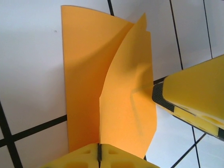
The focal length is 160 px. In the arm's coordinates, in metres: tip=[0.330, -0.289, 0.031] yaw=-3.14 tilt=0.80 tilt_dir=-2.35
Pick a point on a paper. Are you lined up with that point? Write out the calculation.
Paper: at (129, 94)
Spot straight below the gripper: (82, 144)
Gap right in the image ≈ 0.046 m
Gap up in the image ≈ 0.038 m
Image right, in the arm's axes = (cos(yaw), sin(yaw)) = (cos(-3.14), sin(-3.14)) = (-1.000, -0.002)
Image up, in the arm's axes = (-sin(yaw), cos(yaw)) = (0.002, -1.000)
Move = gap right × image right + gap up × image up = 0.046 × (-1.000, -0.002) + 0.038 × (0.002, -1.000) = (-0.046, -0.038) m
Target = tip + move = (0.330, -0.289) + (-0.046, -0.038) = (0.284, -0.327) m
Distance to move = √((-0.046)² + (-0.038)²) = 0.060 m
Lined up (within 0.02 m)? 0.060 ≥ 0.02, so no
